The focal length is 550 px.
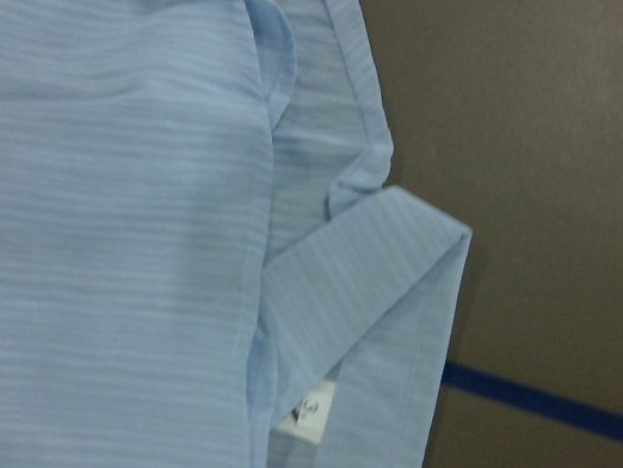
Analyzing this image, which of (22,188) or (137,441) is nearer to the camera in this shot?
(137,441)

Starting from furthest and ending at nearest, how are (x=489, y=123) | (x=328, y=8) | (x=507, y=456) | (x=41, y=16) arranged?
(x=41, y=16), (x=328, y=8), (x=489, y=123), (x=507, y=456)

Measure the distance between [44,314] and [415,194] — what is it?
0.172 metres

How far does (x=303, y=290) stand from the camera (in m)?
0.232

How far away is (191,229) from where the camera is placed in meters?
0.245

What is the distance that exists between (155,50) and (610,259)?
0.728 feet

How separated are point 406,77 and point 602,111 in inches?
3.31

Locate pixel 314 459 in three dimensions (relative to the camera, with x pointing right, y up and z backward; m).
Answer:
(0.001, -0.090, -0.222)

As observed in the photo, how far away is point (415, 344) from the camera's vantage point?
0.716ft

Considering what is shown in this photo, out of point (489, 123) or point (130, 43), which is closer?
point (489, 123)

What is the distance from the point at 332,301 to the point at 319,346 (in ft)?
0.063

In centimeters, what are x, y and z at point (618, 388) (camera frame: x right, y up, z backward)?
(11.9, -6.0, -20.9)

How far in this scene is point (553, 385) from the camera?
213mm

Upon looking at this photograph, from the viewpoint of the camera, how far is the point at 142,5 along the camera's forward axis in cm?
27.1

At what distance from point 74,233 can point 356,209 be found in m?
0.127

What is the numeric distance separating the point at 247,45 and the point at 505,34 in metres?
0.116

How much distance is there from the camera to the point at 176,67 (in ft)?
0.855

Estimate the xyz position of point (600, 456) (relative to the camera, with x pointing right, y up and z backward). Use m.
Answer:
(0.111, -0.085, -0.206)

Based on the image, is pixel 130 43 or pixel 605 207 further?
pixel 130 43

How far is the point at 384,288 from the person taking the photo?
0.224m

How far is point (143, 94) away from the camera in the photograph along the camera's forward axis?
0.261m

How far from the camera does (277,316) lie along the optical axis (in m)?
0.232

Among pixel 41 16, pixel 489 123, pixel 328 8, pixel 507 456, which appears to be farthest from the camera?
pixel 41 16
